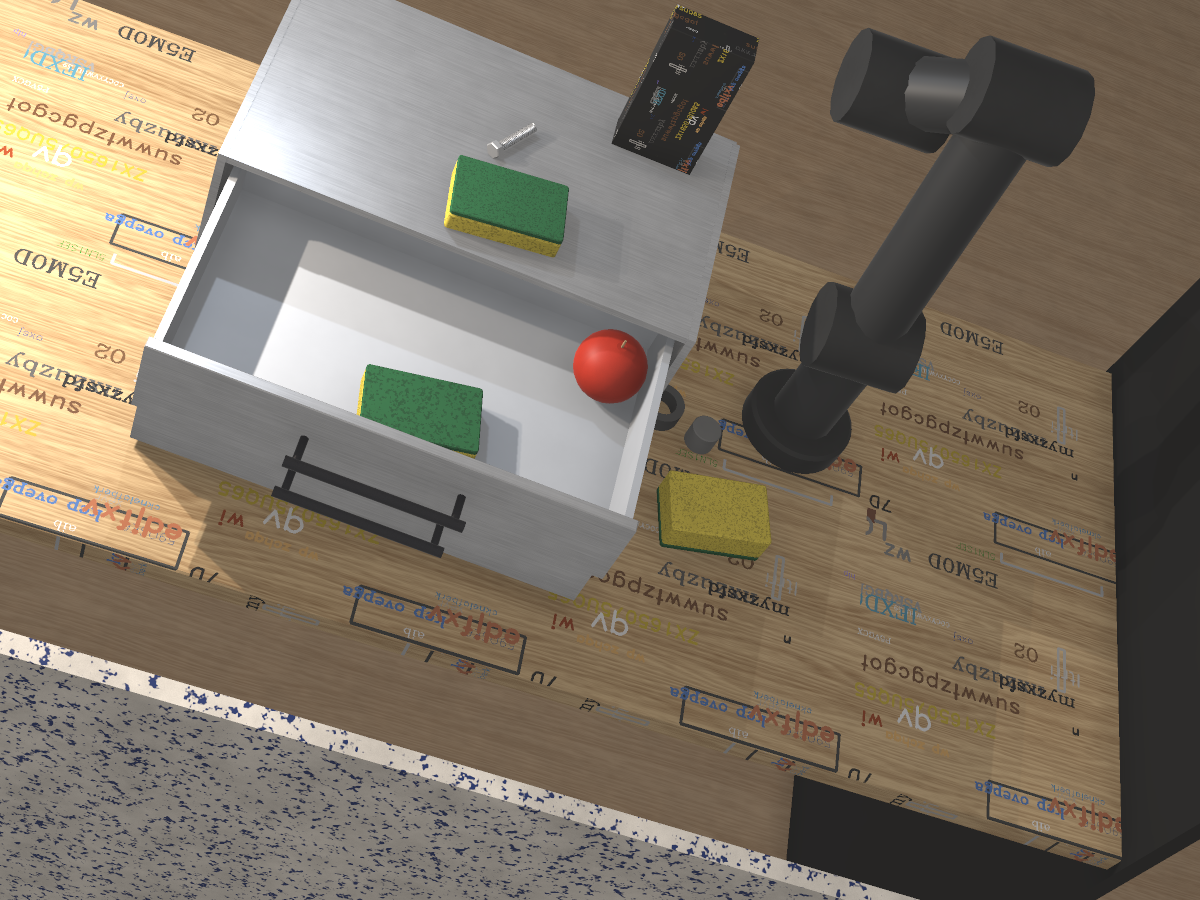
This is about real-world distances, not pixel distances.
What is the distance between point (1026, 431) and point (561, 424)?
65.9cm

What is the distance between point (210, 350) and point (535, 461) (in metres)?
0.322

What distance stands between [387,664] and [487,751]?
0.200m

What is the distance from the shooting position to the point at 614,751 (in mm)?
2765

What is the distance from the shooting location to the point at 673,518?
6.035ft

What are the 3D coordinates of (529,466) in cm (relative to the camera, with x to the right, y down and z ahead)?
(-6.7, 1.6, 171.8)

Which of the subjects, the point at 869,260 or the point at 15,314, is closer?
the point at 15,314

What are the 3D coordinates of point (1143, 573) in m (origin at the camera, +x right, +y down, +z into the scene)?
(0.605, 0.137, 1.997)

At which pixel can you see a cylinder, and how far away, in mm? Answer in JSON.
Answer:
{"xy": [702, 435], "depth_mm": 1924}

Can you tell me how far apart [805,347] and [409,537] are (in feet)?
1.550

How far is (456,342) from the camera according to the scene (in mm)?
1767

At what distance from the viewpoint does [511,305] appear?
1815 mm

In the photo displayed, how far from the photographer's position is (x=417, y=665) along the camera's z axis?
107.47 inches

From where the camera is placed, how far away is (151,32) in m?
2.000

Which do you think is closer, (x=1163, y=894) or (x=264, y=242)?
(x=264, y=242)

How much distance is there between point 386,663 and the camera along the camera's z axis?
8.904 feet

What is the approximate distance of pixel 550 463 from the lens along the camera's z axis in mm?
1728

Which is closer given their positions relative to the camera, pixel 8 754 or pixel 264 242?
pixel 8 754

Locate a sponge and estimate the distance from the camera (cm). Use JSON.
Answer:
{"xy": [423, 407], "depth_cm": 167.8}
